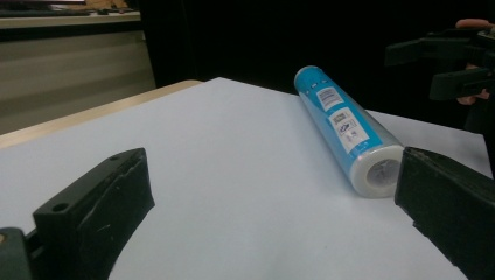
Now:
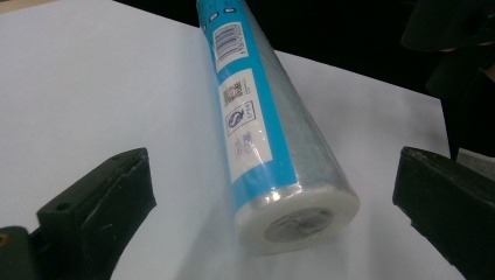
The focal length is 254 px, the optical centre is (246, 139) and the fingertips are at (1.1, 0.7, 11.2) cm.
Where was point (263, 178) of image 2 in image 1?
[365, 146]
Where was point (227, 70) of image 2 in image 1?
[332, 109]
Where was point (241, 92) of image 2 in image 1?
[345, 117]
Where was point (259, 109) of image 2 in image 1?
[357, 121]
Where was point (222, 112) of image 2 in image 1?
[334, 127]
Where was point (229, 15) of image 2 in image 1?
[325, 84]
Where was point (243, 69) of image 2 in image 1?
[343, 107]
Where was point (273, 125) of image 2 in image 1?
[366, 127]
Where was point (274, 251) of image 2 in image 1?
[373, 195]
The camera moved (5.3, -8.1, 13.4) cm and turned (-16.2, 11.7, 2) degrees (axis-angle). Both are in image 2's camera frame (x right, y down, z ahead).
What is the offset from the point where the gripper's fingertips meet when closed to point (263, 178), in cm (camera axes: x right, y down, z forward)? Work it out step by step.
Match in image 1: (365, 146)
Lens distortion: small
Without the rotation = (365, 146) rotated by (16.2, -11.7, -2) degrees = (308, 71)
Disparity in y = 71 - 178 = -107 px
Pixels from centre = 71 - 139 = -68 px
Depth = (focal length · move down - pixels from centre · move ahead) / disparity = (254 · (-8.1) - (-68) · 13.4) / (-107) = (-2057.4 - (-911.2)) / (-107) = -1146.2 / (-107) = 10.7 cm
Right of the camera = (x - centre x) · depth / focal length = (263 - 246) · 10.7 / 254 = 0.7 cm
Down from the camera = (y - centre y) · depth / focal length = (178 - 139) · 10.7 / 254 = 1.6 cm
Offset = (right, down, depth) - fingertips = (0.7, 1.6, 10.7) - (1.1, 0.7, 11.2) = (-0.4, 0.9, -0.5) cm
If I closed now, would that point be between the fingertips? yes
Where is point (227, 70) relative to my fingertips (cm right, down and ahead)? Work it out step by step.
Match in image 1: (332, 109)
Lens distortion: small
Without the rotation = (332, 109) rotated by (16.2, -11.7, -2) degrees = (279, 32)
Disparity in x = 279 - 227 = 52 px
Pixels from centre = 279 - 246 = 33 px
Depth = (focal length · move right - pixels from centre · move ahead) / disparity = (254 · 5.3 - 33 · 13.4) / 52 = (1346.2 - 442.2) / 52 = 904 / 52 = 17.4 cm
Right of the camera = (x - centre x) · depth / focal length = (227 - 246) · 17.4 / 254 = -1.3 cm
Down from the camera = (y - centre y) · depth / focal length = (70 - 139) · 17.4 / 254 = -4.7 cm
Offset = (right, down, depth) - fingertips = (-1.3, -4.7, 17.4) - (1.1, 0.7, 11.2) = (-2.4, -5.4, 6.2) cm
If I closed now, would that point be between the fingertips? no
